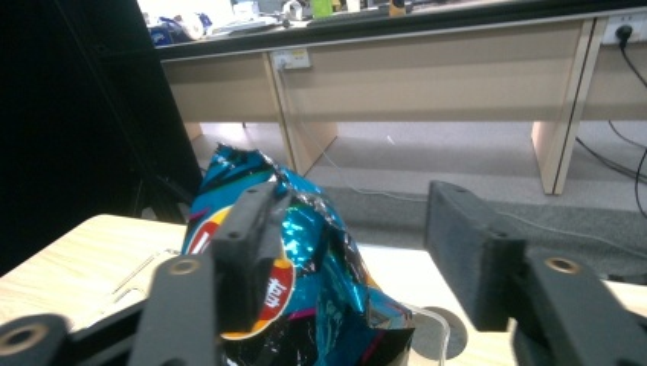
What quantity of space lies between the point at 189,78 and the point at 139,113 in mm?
483

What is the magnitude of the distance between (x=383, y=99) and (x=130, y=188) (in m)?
1.118

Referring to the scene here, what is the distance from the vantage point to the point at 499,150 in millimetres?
1692

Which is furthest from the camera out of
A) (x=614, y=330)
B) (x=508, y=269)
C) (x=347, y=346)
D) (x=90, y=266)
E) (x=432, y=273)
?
(x=90, y=266)

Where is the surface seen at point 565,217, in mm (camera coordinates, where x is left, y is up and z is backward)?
(-912, -125, -1242)

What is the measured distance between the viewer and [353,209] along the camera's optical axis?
1.479m

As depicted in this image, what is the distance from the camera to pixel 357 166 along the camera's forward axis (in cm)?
176.2

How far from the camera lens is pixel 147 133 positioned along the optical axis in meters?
1.293

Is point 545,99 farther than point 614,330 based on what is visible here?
Yes

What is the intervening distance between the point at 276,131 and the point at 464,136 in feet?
3.988

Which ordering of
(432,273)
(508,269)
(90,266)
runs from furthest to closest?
(90,266), (432,273), (508,269)

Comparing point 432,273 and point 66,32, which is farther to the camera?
point 66,32

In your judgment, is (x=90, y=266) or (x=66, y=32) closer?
(x=90, y=266)

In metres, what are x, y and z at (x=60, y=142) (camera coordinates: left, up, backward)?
(0.902, 0.143, -1.130)

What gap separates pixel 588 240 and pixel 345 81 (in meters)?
1.060

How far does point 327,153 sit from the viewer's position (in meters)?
1.964

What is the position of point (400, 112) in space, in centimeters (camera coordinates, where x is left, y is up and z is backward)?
(-32.0, 29.8, -137.4)

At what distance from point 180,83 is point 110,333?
1842 mm

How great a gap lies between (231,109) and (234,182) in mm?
1605

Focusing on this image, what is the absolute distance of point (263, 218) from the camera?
85 millimetres

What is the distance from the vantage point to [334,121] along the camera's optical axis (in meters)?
1.511

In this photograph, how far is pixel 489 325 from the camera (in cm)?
7.5

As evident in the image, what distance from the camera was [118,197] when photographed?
1.334m
